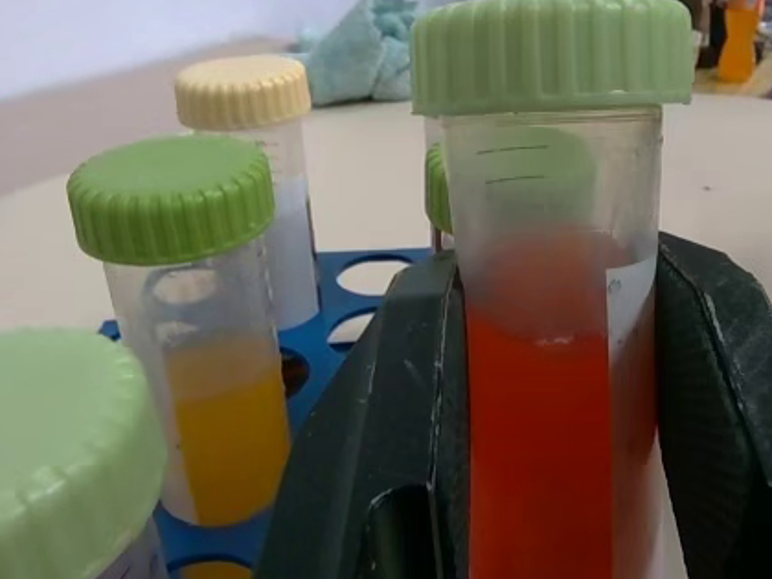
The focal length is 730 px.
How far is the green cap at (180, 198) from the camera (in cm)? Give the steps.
True size ~ 3.5 cm
Edge pixels: (72, 214), (271, 186)
Apparent size = sqrt((271 - 72)**2 + (214 - 186)**2) = 201 px
Distance = focal length * true size / apparent size = 730 * 3.5 / 201 = 12.7 cm
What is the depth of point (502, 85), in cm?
7.4
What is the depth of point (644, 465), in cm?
8.5
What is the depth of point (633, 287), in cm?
8.1
